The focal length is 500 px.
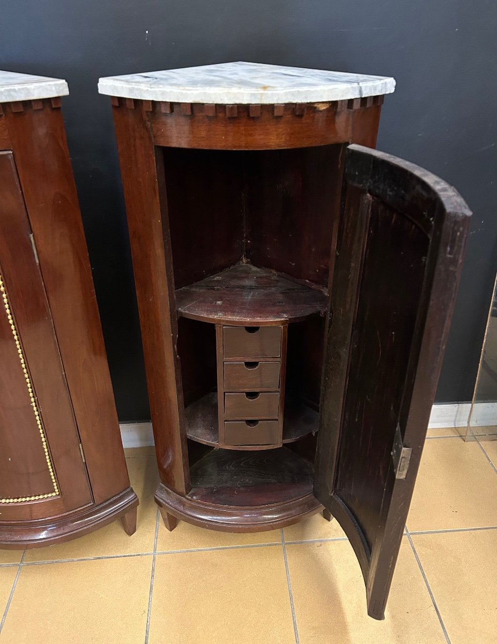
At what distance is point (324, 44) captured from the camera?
4.09 ft

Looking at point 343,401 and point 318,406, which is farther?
point 318,406

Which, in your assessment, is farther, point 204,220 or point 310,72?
point 204,220

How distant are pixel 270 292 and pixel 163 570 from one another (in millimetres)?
838

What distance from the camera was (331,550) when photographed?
1.45 metres

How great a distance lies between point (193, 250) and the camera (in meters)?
1.27

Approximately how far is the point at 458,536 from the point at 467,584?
15 centimetres

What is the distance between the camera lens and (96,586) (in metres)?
1.35

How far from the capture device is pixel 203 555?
1437 millimetres

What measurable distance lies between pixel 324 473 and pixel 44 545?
2.49ft

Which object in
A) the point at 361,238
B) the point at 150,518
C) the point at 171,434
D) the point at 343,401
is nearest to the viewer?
the point at 361,238

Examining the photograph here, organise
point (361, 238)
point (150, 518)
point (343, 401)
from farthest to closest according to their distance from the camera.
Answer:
1. point (150, 518)
2. point (343, 401)
3. point (361, 238)

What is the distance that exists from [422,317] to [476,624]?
992 millimetres

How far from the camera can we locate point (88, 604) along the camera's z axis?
1.31 m

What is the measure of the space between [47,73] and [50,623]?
1.38 metres

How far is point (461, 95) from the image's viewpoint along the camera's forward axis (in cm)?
133

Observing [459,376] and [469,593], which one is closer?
[469,593]

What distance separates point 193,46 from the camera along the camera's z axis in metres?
1.23

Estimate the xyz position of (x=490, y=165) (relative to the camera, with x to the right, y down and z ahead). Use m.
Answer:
(0.69, -0.45, 1.43)

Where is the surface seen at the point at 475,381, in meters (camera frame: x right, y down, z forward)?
(0.81, 0.21, 1.77)

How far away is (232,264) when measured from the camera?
1401 millimetres

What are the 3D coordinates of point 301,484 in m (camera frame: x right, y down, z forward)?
(0.15, 0.46, 1.42)

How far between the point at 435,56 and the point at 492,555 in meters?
1.38
